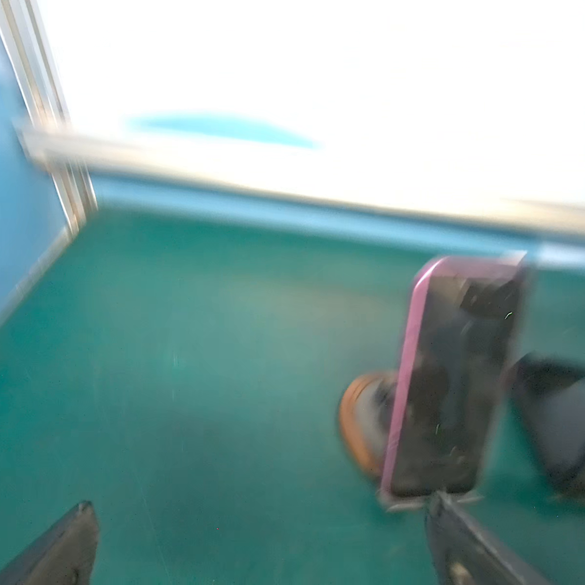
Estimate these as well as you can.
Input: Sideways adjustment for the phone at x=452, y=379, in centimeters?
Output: 10.5 centimeters right
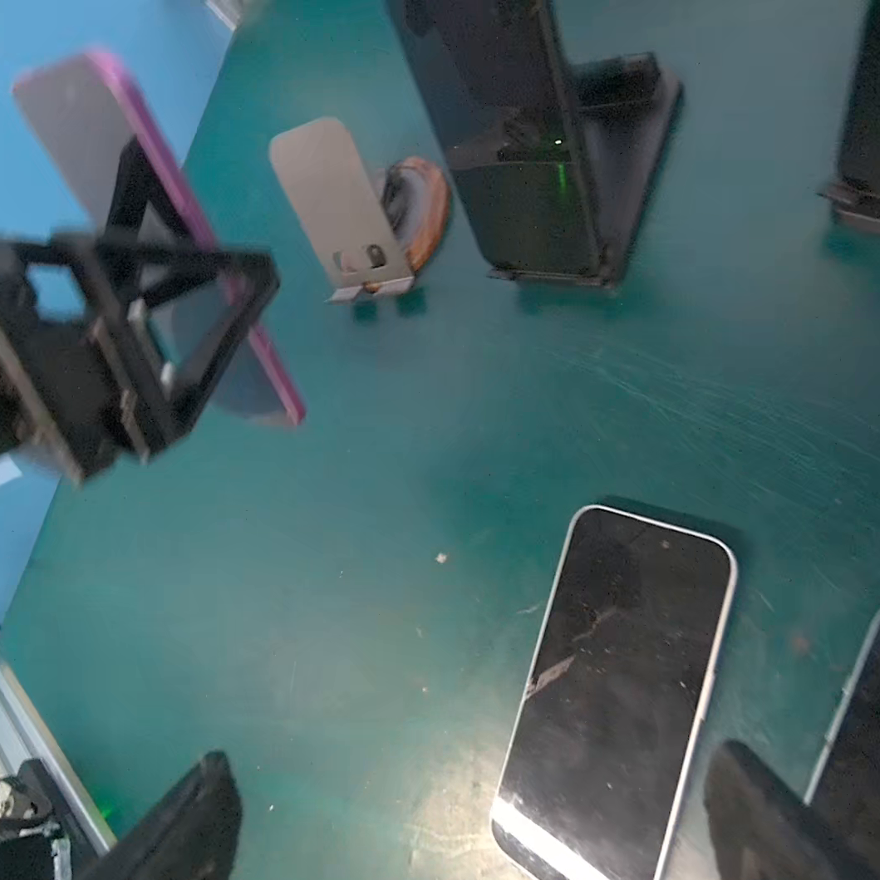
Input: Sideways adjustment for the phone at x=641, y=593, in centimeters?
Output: 8.0 centimeters right
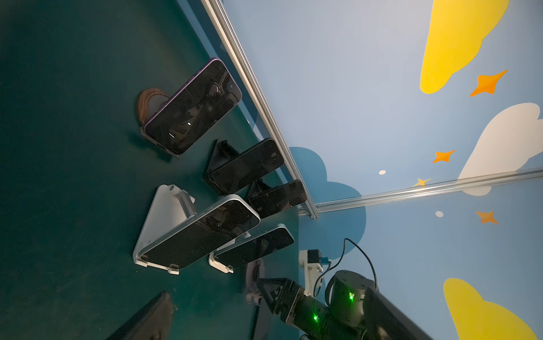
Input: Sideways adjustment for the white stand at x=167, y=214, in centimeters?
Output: 14.9 centimeters left
